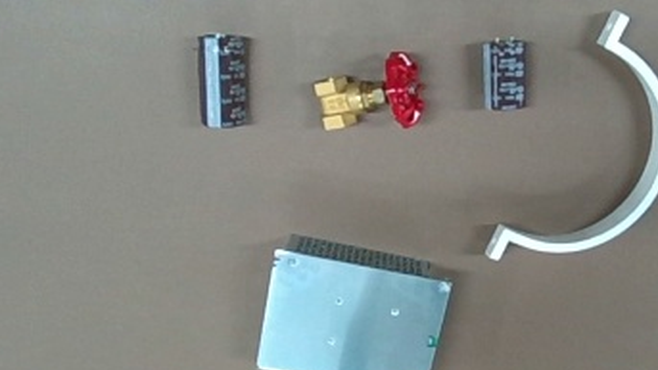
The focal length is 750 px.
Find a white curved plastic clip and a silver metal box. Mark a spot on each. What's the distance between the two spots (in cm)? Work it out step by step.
White curved plastic clip: pixel (632, 208), depth ≈ 55.4 cm
Silver metal box: pixel (355, 317), depth ≈ 55.0 cm
Offset across the image ≈ 22.0 cm
Depth offset = 55.4 − 55.0 = 0.4 cm
Total distance = √(offset across the image² + depth offset²) = √(22.0² + 0.4²) = 22.0 cm
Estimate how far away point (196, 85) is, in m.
0.532
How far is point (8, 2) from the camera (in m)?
0.508
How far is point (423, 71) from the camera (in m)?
0.537
